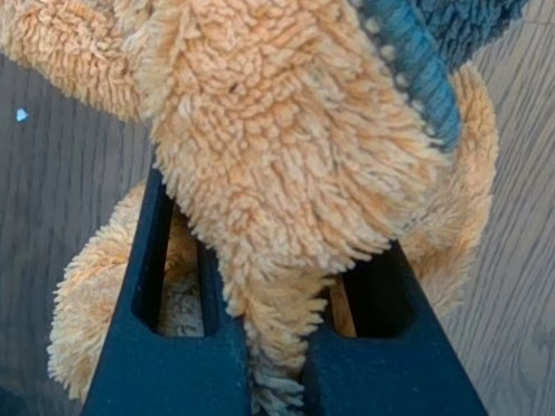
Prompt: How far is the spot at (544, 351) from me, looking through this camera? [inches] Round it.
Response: 22 inches

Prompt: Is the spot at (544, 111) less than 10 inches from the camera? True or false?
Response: False

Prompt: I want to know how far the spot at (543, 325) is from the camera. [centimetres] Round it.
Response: 53 centimetres

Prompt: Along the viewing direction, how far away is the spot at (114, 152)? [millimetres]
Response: 432 millimetres

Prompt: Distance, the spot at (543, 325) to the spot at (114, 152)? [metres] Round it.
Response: 0.32 metres

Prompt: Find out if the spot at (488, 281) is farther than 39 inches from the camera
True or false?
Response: False

